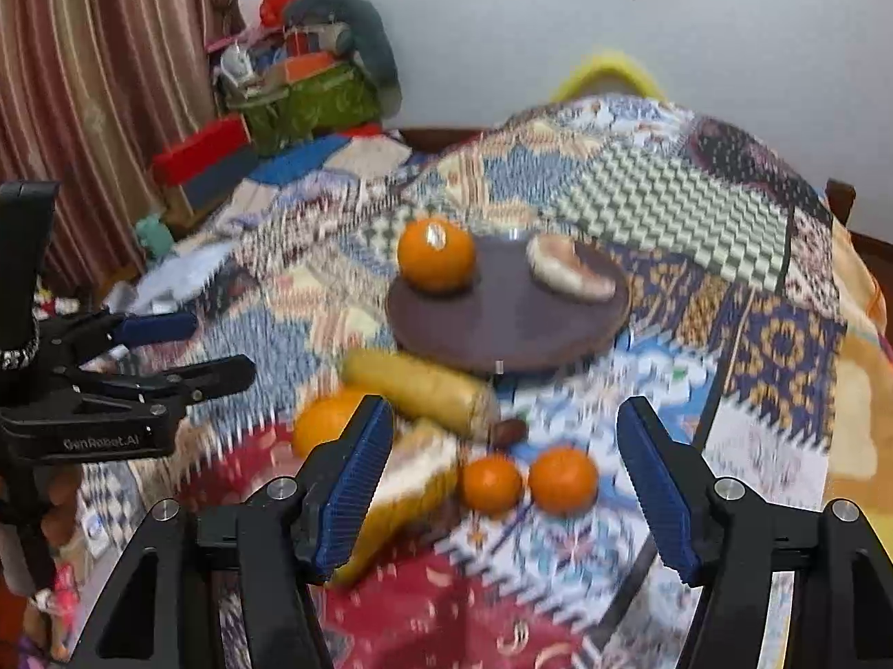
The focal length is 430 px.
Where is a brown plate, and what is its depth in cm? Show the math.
Pixel: (508, 324)
Edge pixels: (386, 305), (629, 305)
Apparent size = 629 − 386 = 243 px
Actual size ≈ 18.5 cm
Depth = focal length × actual size ÷ apparent size = 430 × 18.5 ÷ 243 = 32.7 cm
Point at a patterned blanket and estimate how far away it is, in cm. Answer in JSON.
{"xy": [523, 622], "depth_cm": 15.7}
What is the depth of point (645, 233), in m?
0.42
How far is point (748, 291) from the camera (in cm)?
31.6
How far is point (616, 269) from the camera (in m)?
0.34
